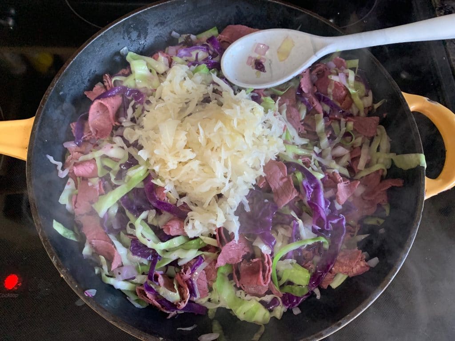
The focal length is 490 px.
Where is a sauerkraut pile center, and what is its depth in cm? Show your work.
Location: (205, 146)
Edges: (178, 64), (235, 238)
Size in pixels = √((235 - 178)² + (238 - 64)²) = 183 px
Physical size ≈ 14.2 cm
Depth = focal length · physical size / size in pixels = 490 · 14.2 / 183 = 38.0 cm
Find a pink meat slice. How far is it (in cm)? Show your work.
Location: (99, 239)
Edges: (83, 215), (118, 266)
Size in pixels = √((118 - 83)² + (266 - 215)²) = 62 px
Physical size ≈ 4.9 cm
Depth = focal length · physical size / size in pixels = 490 · 4.9 / 62 = 38.7 cm
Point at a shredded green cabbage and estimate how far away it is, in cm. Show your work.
Location: (237, 302)
Edges: (216, 275), (262, 323)
Size in pixels = √((262 - 216)² + (323 - 275)²) = 66 px
Physical size ≈ 5.2 cm
Depth = focal length · physical size / size in pixels = 490 · 5.2 / 66 = 38.6 cm
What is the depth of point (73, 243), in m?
0.384
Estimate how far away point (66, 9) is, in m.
0.478
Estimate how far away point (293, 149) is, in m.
0.400
